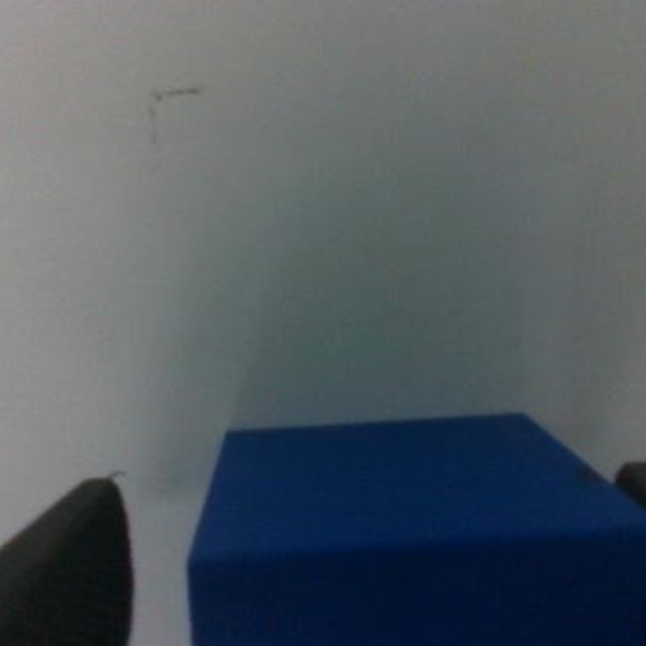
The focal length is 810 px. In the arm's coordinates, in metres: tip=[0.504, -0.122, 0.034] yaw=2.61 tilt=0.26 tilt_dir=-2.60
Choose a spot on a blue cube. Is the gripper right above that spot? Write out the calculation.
Blue cube: pixel (424, 528)
Where the gripper would land: (369, 535)
Gap right in the picture ≈ 0.005 m
Gap up in the picture ≈ 0.008 m
Picture right, in the arm's axes = (cos(yaw), sin(yaw)) = (cos(2.61), sin(2.61)) = (-0.862, 0.507)
Picture up, in the arm's axes = (-sin(yaw), cos(yaw)) = (-0.507, -0.862)
Move = gap right * picture right + gap up * picture up = 0.005 * (-0.862, 0.507) + 0.008 * (-0.507, -0.862) = (-0.008, -0.004) m
New position = tip + move = (0.504, -0.122) + (-0.008, -0.004) = (0.496, -0.126) m
Distance to move = sqrt((-0.008)^2 + (-0.004)^2) = 0.009 m
Lined up (within 0.02 m)? 0.009 < 0.02, so yes
